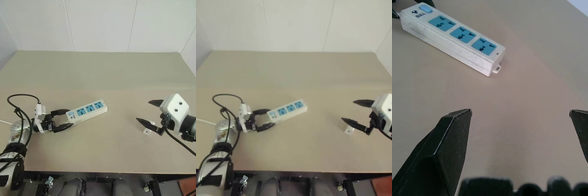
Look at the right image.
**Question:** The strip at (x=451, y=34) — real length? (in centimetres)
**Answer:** It measures roughly 16.6cm.

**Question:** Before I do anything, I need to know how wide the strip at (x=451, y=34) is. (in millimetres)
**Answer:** Just about 56mm.

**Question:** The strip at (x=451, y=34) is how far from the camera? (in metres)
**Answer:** Approximately 0.254m.

